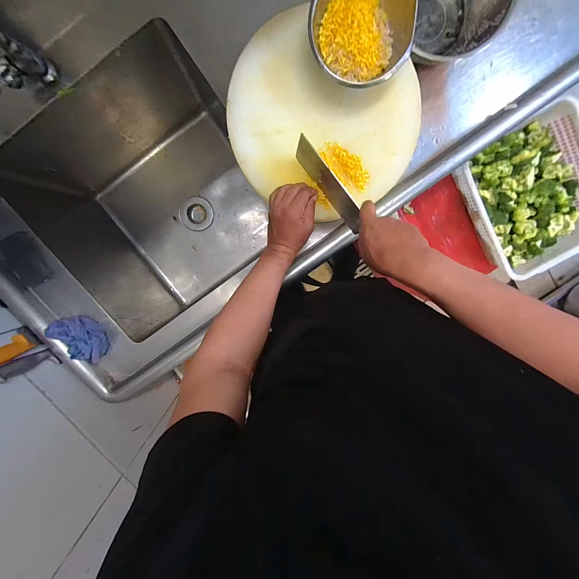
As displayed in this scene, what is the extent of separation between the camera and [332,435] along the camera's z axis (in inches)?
15.03

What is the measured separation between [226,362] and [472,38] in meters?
0.76

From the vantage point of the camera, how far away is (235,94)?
1.468ft

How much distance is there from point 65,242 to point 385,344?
0.75m

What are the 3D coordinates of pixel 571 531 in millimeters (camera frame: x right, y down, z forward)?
(260, 223, 233)

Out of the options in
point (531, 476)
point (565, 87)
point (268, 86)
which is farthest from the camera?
point (565, 87)

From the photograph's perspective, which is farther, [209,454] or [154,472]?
[209,454]

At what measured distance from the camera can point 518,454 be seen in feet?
0.90

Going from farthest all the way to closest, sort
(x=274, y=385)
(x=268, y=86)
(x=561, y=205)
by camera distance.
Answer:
(x=561, y=205)
(x=268, y=86)
(x=274, y=385)

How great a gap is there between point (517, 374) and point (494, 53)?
0.67m

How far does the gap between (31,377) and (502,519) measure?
0.79m

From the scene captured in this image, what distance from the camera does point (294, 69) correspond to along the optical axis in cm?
45.8

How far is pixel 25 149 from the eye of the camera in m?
0.56

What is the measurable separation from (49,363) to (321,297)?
1.997 ft

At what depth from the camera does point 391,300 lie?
1.273 ft

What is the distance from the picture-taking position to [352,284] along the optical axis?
0.41 m

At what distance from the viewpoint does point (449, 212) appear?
818 mm

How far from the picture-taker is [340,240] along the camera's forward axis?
0.56m

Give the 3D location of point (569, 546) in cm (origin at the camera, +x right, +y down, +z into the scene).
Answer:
(25.6, 23.5, 23.2)

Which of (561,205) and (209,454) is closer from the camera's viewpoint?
(209,454)

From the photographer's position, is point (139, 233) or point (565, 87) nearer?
point (565, 87)

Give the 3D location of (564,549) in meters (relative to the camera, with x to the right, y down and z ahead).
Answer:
(0.254, 0.240, 0.233)

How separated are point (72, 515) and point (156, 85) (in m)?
0.94
